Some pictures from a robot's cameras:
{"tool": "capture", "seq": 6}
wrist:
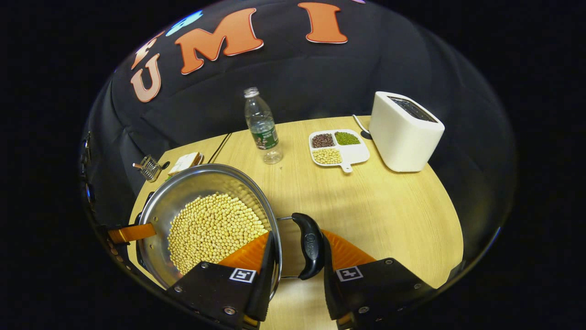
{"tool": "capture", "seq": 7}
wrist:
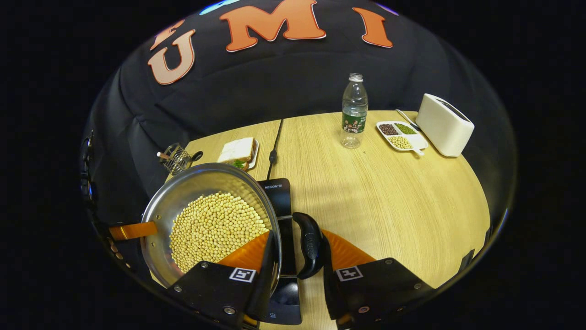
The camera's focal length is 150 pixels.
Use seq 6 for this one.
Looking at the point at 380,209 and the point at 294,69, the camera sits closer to the point at 380,209.
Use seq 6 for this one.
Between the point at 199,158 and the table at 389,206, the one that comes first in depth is the table at 389,206.
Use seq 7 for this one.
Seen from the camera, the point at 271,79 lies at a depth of 46 centimetres.
